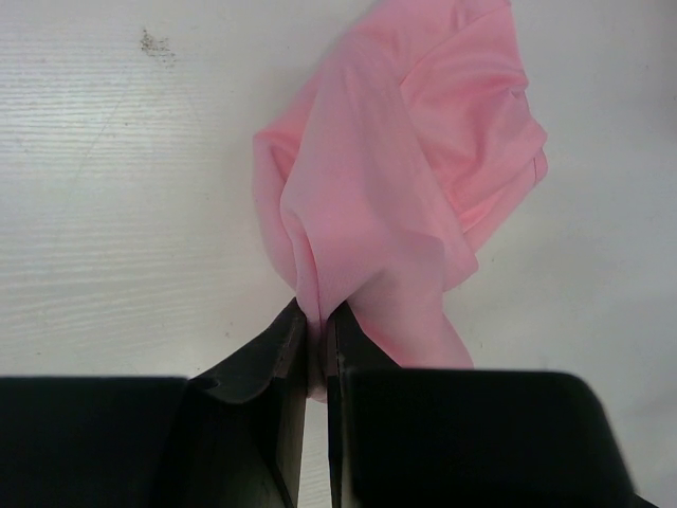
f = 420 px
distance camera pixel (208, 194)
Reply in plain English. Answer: The z-distance from the camera to pixel (208, 194) is 25.2 centimetres.
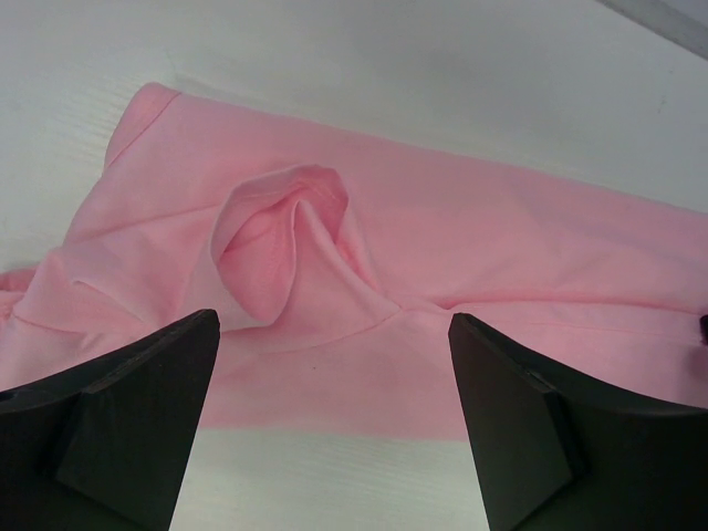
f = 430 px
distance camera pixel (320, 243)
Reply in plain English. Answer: The z-distance from the camera to pixel (320, 243) is 21.0 centimetres.
